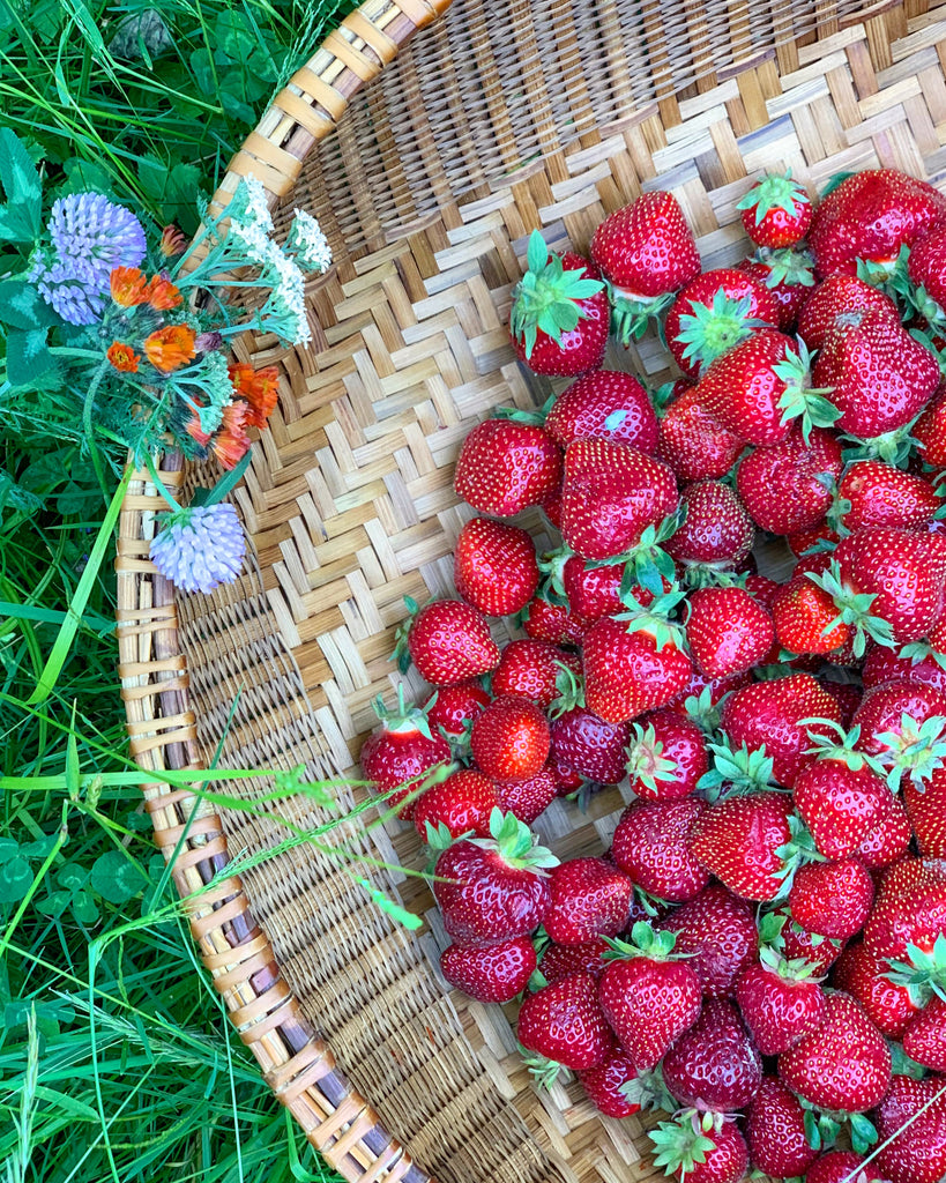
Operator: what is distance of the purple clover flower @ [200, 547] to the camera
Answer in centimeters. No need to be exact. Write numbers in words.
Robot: Forty-three centimetres
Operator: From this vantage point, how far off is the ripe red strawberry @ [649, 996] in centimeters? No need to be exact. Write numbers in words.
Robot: Forty-five centimetres
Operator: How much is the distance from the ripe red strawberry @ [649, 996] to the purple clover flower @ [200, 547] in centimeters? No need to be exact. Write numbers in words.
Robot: Seventeen centimetres
